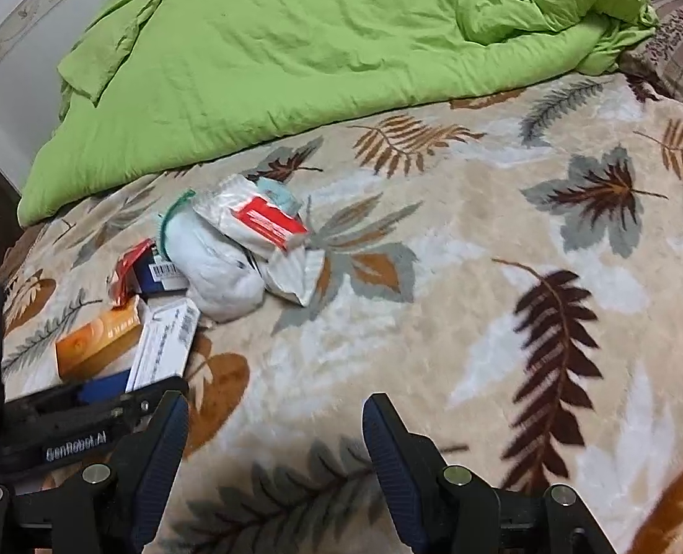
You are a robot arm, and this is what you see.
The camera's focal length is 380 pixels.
[request] Estimate the real-world distance between the spot at pixel (254, 210) and the spot at pixel (161, 67).
[reply] 448 millimeters
[request] What margin of depth does the spot at pixel (75, 397) have over the spot at pixel (587, 390)?
[reply] 43 millimeters
[request] Which one is more distant from the lens: the spot at pixel (343, 548) or the spot at pixel (473, 279)?
[reply] The spot at pixel (473, 279)
[request] Which one is less deep in the scene, the spot at pixel (161, 67) or the spot at pixel (515, 523)?
[reply] The spot at pixel (515, 523)
[request] Estimate the distance between the camera and the spot at pixel (254, 210).
[reply] 284 millimeters
[request] Distance, the spot at pixel (343, 548) to the spot at pixel (515, 523)?
[reply] 132 millimeters
[request] how far is it the spot at pixel (75, 397) to the spot at pixel (587, 390)
[reply] 340 millimeters
